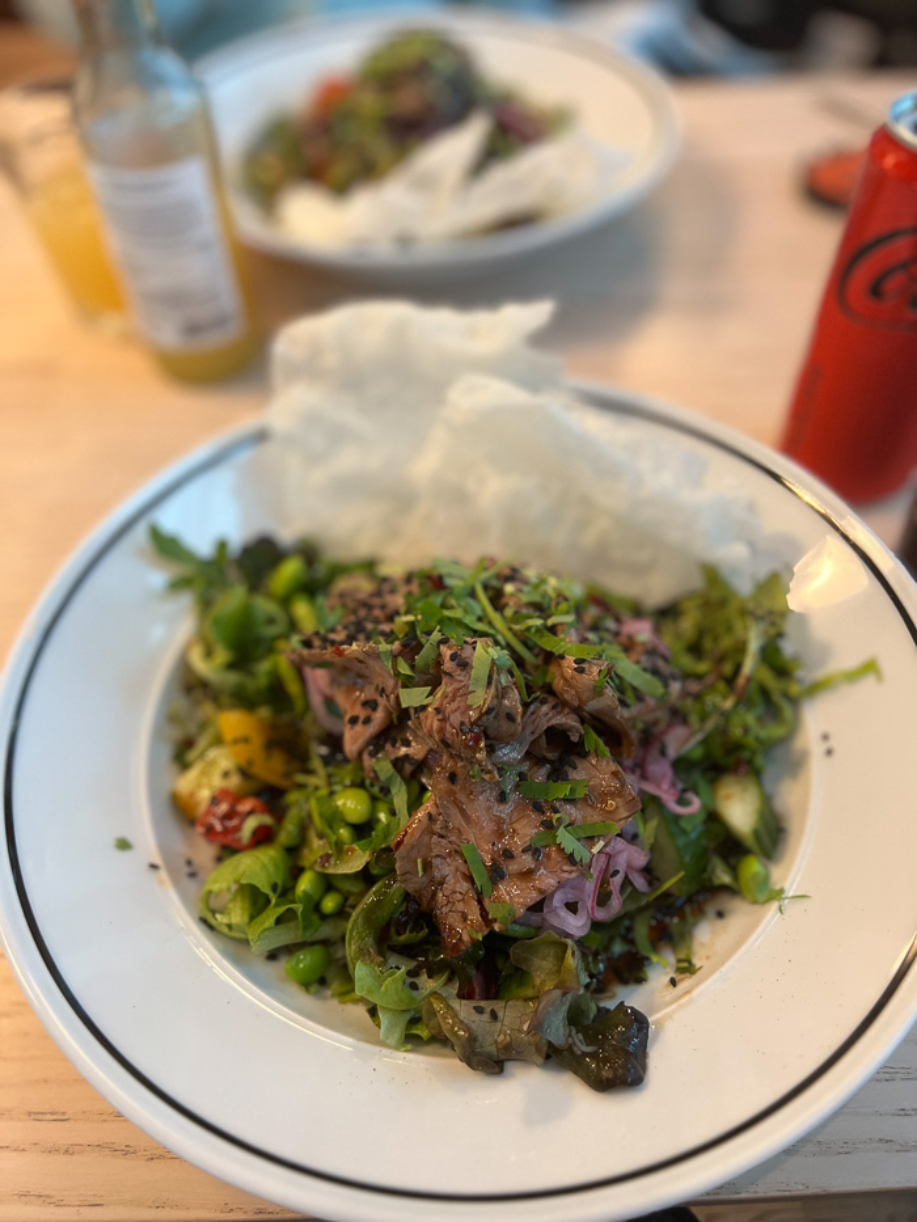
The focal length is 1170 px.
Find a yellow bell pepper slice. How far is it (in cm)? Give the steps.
Position in the image: (260, 747)
Opposite edges: (222, 710), (295, 781)
Apparent span = √((295 − 222)² + (781 − 710)²) = 102 px
Real span ≈ 3.4 cm
Depth = focal length × real span / apparent span = 1170 × 3.4 / 102 = 39.0 cm
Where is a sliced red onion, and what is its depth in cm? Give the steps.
Position in the image: (664, 774)
Opposite edges: (655, 739), (675, 814)
Apparent span = √((675 − 655)² + (814 − 739)²) = 78 px
Real span ≈ 2.5 cm
Depth = focal length × real span / apparent span = 1170 × 2.5 / 78 = 37.5 cm
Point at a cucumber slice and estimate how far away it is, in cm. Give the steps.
Position in the image: (747, 812)
Opposite edges: (725, 776), (772, 855)
Apparent span = √((772 − 725)² + (855 − 776)²) = 92 px
Real span ≈ 2.9 cm
Depth = focal length × real span / apparent span = 1170 × 2.9 / 92 = 36.9 cm
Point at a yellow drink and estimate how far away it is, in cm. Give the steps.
Position in the image: (75, 240)
Opposite edges: (50, 174), (104, 314)
Apparent span = √((104 − 50)² + (314 − 174)²) = 150 px
Real span ≈ 7.3 cm
Depth = focal length × real span / apparent span = 1170 × 7.3 / 150 = 56.9 cm
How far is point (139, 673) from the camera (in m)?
0.410
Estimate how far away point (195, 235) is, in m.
0.499
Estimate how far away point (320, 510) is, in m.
0.463
